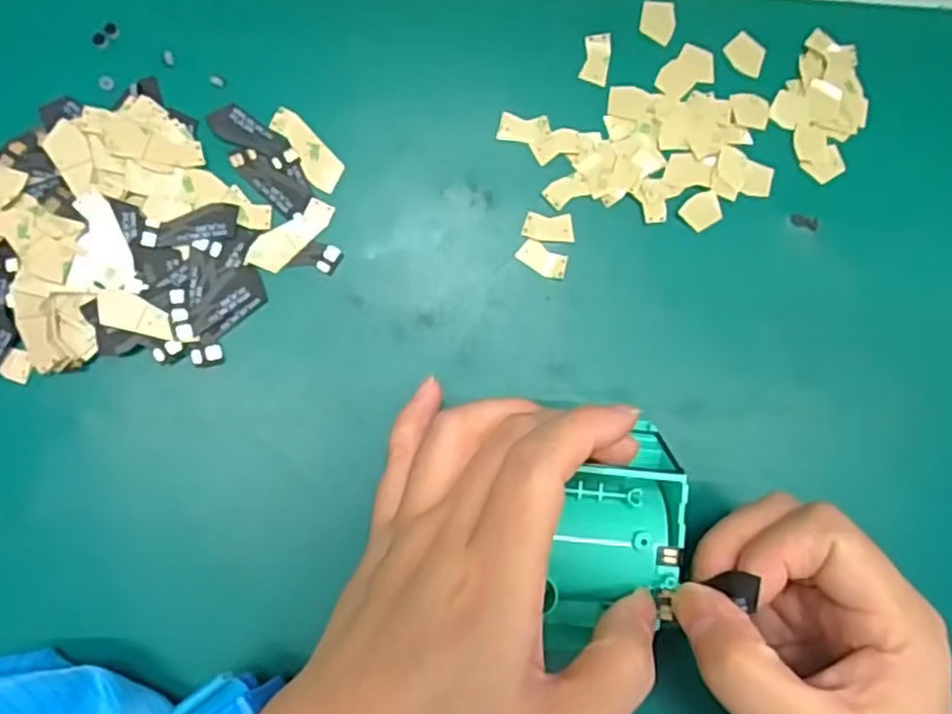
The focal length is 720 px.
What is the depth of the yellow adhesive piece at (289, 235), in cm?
28.0
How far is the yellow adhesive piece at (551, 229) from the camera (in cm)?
28.9
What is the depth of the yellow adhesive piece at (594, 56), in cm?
29.5
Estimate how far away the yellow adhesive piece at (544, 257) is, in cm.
28.6
